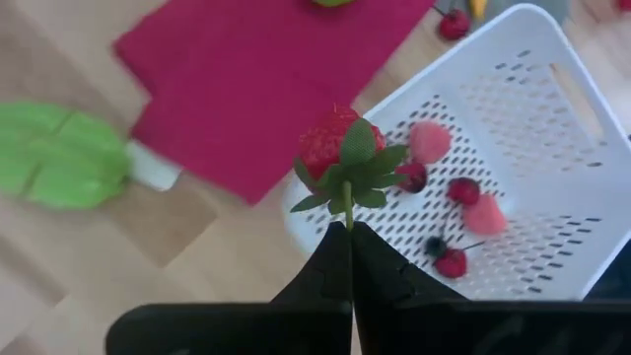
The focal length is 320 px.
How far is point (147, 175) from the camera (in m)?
0.20
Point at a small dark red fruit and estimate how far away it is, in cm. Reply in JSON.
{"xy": [415, 171], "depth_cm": 23.6}
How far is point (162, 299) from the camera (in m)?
0.19
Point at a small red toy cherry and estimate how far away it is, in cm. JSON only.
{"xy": [455, 25], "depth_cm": 26.1}
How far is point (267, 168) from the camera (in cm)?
20.9
